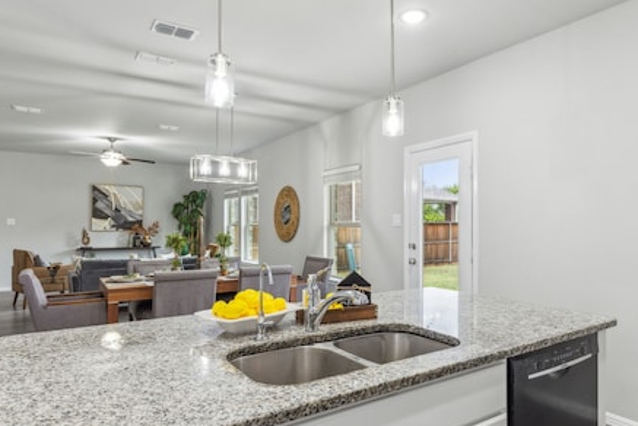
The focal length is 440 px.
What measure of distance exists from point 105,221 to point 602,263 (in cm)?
895

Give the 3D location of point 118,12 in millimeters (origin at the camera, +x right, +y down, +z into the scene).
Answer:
(-1268, -1284, 2995)

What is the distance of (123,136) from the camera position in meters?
6.92

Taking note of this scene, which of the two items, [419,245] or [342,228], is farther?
[342,228]

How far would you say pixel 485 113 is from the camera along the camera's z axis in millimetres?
3492

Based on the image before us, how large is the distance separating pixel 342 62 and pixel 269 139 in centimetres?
335

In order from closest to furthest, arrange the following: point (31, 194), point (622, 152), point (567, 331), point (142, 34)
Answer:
point (567, 331) → point (622, 152) → point (142, 34) → point (31, 194)

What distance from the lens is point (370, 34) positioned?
3.19 meters

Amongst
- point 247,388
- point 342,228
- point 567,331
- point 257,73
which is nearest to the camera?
point 247,388

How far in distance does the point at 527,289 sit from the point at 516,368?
195 centimetres

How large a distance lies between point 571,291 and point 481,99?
1650mm

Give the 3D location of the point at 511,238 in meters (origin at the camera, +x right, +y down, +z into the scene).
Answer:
(1.48, 0.20, 3.26)

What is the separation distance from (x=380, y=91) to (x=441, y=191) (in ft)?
4.24

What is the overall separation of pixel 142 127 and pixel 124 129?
32 cm

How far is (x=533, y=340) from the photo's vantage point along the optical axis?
1473mm

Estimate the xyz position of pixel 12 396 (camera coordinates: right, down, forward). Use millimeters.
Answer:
(-711, 430, 1086)

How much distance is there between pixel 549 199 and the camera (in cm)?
300

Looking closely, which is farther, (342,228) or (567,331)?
(342,228)

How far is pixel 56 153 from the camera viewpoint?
28.6 feet

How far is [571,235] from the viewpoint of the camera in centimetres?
286

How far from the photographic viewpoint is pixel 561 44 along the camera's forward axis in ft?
9.68

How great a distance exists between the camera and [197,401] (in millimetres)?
1023

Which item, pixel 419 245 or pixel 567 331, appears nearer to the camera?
pixel 567 331
